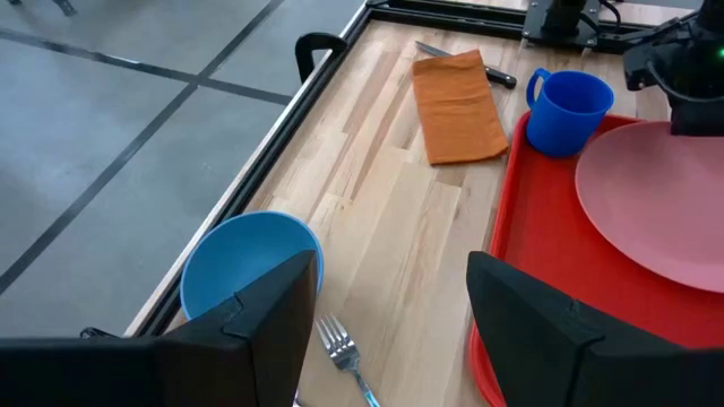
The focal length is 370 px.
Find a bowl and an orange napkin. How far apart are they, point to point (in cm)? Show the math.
Bowl: pixel (260, 237), depth ≈ 43.8 cm
Orange napkin: pixel (456, 106), depth ≈ 59.4 cm
Difference in the image plane ≈ 33.9 cm
Depth difference = 59.4 - 43.8 = 15.6 cm
Straight-line distance = sqrt(difference in the image plane^2 + depth difference^2) = sqrt(33.9^2 + 15.6^2) = 37.3 cm
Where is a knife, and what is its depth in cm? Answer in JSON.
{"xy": [501, 78], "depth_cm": 62.3}
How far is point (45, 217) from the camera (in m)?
1.601
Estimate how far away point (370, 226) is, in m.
0.484
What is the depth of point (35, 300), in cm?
138.1
